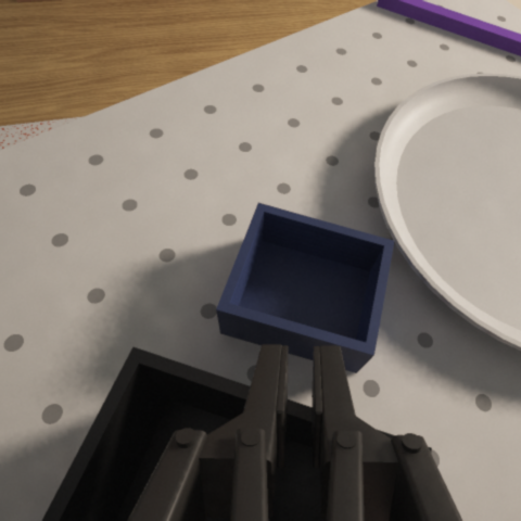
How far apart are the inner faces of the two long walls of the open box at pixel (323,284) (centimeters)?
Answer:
5.6 cm
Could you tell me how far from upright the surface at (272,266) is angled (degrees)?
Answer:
90 deg
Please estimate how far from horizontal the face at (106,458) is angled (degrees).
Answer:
90 deg
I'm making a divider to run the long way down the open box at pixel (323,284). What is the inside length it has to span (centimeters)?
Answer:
6.8 cm
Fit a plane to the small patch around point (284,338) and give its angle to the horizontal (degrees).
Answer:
90 deg
